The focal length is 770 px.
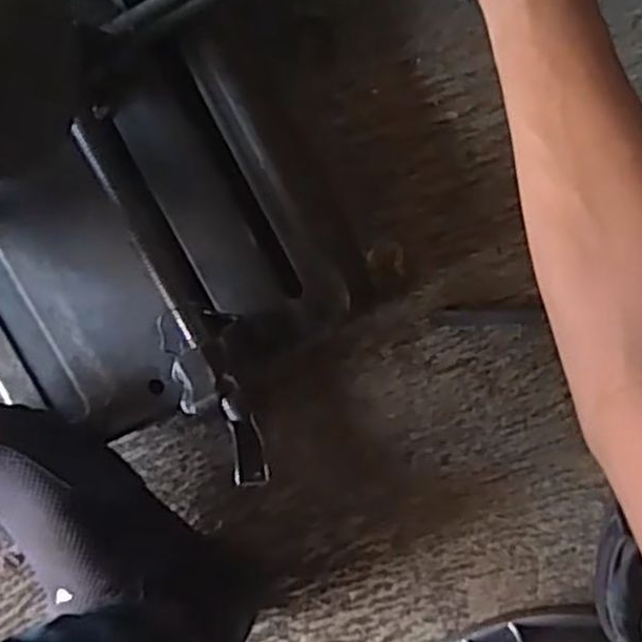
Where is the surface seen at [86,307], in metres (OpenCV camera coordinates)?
(-0.157, -0.010, 0.553)

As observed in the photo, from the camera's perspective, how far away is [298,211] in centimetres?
52.1

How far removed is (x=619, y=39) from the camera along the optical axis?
50.9 cm

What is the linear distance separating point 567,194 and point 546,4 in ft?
0.372

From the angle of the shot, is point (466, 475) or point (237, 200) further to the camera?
point (466, 475)

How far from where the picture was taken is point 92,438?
22.72 inches

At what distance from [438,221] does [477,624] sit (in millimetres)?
325

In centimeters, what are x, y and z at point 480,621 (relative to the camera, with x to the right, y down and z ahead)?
(13.0, 24.1, 61.5)

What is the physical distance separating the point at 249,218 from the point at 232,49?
0.119 metres

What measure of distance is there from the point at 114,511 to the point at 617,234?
39.7cm

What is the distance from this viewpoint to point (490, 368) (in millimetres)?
574

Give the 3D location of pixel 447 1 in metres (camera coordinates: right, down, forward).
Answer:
(0.091, -0.228, 0.530)

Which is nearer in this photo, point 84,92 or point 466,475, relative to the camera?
point 84,92

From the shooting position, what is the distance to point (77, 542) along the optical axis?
54.2cm

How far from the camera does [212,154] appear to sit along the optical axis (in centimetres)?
51.4

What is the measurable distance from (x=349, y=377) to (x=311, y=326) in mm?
84

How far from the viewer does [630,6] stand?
0.502 meters

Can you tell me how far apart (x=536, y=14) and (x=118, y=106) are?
10.86 inches

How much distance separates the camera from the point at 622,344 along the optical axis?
29.9 centimetres

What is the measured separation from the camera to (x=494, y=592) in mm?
610
